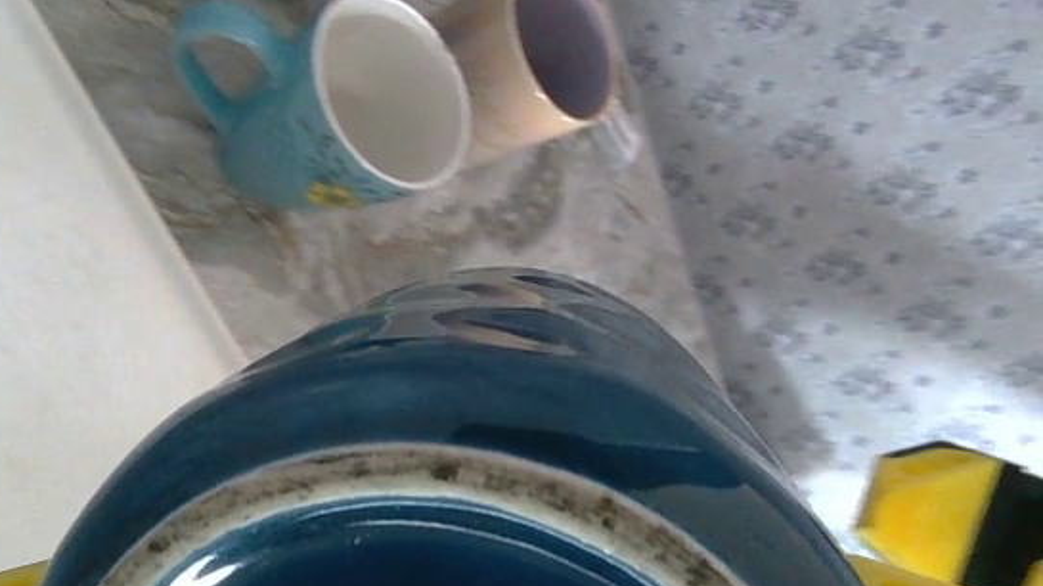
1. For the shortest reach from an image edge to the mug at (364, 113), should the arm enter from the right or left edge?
Left.
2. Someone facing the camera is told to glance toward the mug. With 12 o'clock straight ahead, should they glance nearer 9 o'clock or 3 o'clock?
3 o'clock.
